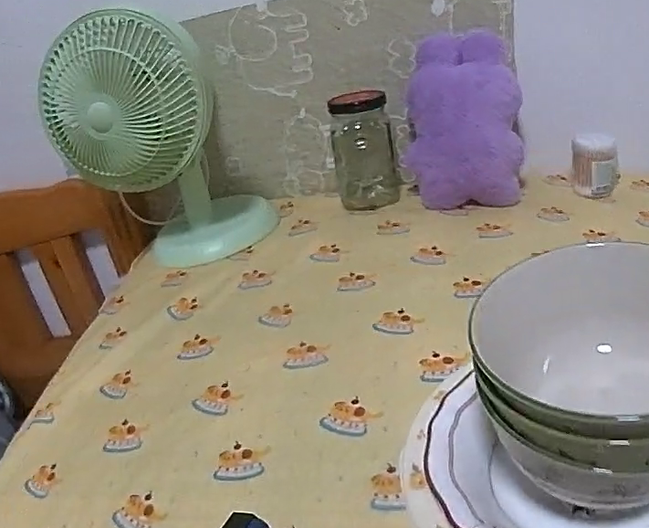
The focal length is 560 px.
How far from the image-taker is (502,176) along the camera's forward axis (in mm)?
629

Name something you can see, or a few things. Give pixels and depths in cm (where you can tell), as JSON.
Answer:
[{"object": "purple plush toy", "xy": [462, 124], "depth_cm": 62.4}, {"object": "glass jar", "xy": [363, 152]}, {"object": "green fan", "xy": [138, 130], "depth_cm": 56.0}, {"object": "small white container", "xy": [595, 166], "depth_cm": 61.9}]

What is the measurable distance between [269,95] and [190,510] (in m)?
0.566

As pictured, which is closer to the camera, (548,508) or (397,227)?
(548,508)

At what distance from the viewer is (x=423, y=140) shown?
2.162 feet

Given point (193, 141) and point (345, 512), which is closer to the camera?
point (345, 512)

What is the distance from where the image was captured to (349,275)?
1.853 ft

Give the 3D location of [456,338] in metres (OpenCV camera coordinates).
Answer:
(0.105, 0.059, 0.438)

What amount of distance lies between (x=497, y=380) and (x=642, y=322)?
0.329 ft

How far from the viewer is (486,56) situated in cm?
64.3

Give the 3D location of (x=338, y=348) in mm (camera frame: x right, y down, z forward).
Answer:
(11, 69, 460)

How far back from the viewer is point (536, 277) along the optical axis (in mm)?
265

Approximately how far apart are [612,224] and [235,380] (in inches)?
16.89

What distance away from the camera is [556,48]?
0.655 m

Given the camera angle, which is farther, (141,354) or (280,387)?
(141,354)

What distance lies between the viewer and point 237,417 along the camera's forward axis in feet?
1.348

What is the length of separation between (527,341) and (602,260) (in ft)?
0.200

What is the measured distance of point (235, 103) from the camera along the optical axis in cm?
76.6
